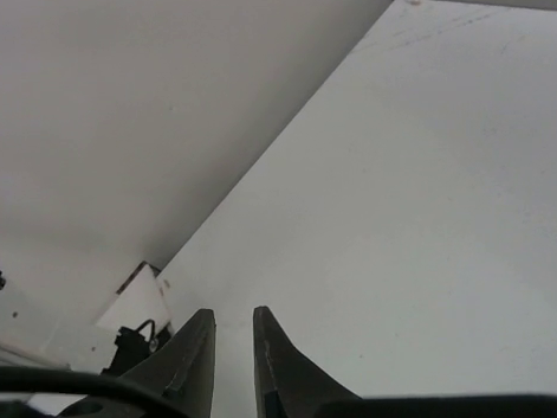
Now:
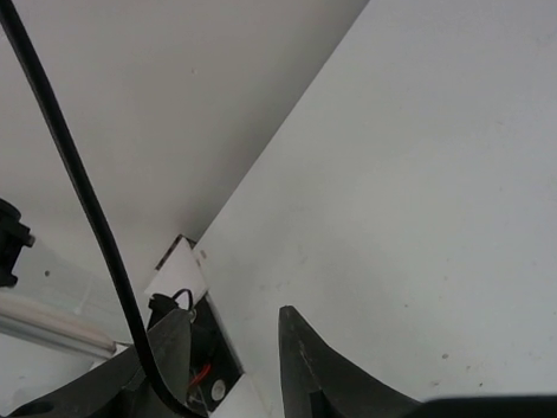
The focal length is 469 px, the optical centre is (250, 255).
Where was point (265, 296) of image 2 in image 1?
[227, 333]
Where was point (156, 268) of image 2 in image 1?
[117, 292]
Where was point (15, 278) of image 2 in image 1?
moved
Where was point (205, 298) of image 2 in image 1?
[167, 329]
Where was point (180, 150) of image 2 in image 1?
[151, 182]
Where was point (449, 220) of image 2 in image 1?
[401, 283]
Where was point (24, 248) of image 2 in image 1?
moved
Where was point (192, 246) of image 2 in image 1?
[155, 274]
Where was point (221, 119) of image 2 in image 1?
[193, 155]
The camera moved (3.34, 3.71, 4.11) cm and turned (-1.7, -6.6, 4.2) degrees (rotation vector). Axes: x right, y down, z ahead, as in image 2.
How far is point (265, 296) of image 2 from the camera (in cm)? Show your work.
In image 1: (227, 333)
Lens distortion: small
With the camera's turn undone = (227, 333) rotated by (1.7, 6.6, -4.2) degrees = (286, 318)
Disparity in y = 318 - 296 = 22 px
Pixels from centre = 318 - 255 = 63 px
Depth = (focal length · move down - pixels from centre · move ahead) / disparity = (469 · 3.71 - 63 · 4.11) / 22 = (1739.99 - 258.93) / 22 = 1481.06 / 22 = 67.3 cm
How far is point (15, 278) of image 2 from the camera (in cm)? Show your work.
In image 1: it moved, so can't triangulate
Depth by eye ≈ 45.8 cm
